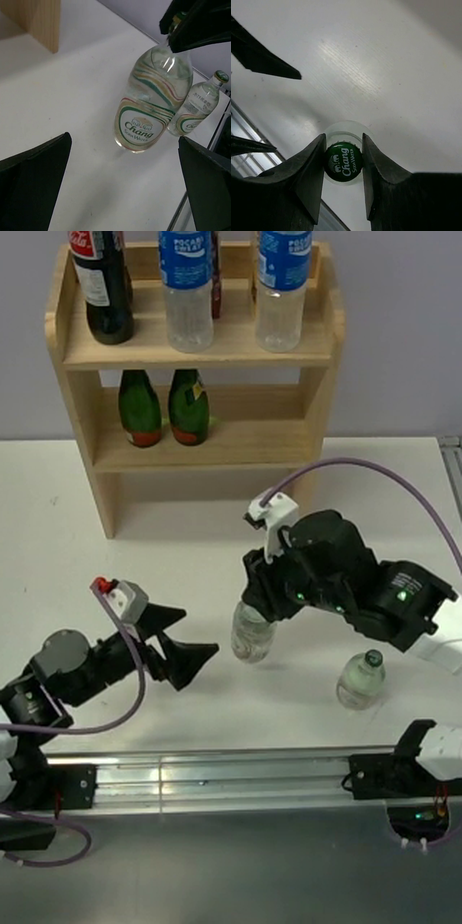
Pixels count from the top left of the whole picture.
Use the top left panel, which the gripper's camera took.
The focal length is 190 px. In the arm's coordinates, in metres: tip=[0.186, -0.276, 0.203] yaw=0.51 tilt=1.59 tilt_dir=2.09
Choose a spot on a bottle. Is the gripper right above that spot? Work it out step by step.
Bottle: at (149, 106)
Spot straight below the gripper: (85, 205)
Error right in the image ≈ 0.025 m
Error up in the image ≈ 0.047 m
Image right, in the arm's axes = (cos(yaw), sin(yaw)) = (cos(0.51), sin(0.51)) = (0.873, 0.488)
Image up, in the arm's axes = (-sin(yaw), cos(yaw)) = (-0.488, 0.873)
Move = error right × image right + error up × image up = 0.025 × (0.873, 0.488) + 0.047 × (-0.488, 0.873) = (-0.001, 0.053) m
Goal = tip + move = (0.186, -0.276) + (-0.001, 0.053) = (0.185, -0.223) m
Distance to move = √((-0.001)² + 0.053²) = 0.053 m
Lined up (within 0.02 m)? 0.053 ≥ 0.02, so no
